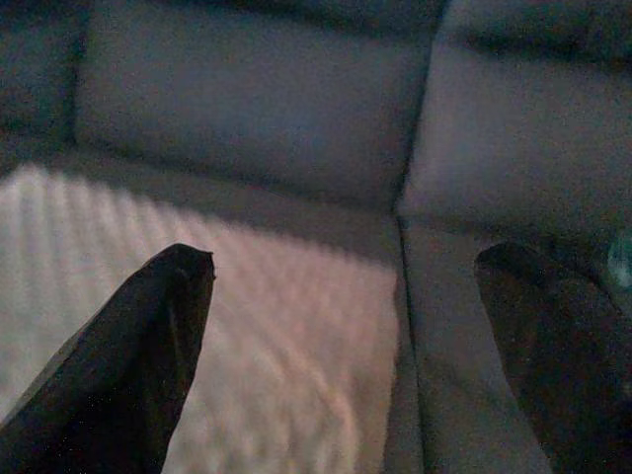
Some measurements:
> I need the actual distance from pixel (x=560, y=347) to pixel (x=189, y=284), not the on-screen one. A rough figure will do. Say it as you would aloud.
seven centimetres
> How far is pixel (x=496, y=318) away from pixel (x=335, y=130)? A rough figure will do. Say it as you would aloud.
forty-nine centimetres
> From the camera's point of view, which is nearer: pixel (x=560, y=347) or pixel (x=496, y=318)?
pixel (x=560, y=347)
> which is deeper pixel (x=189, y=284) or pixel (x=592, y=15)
pixel (x=592, y=15)
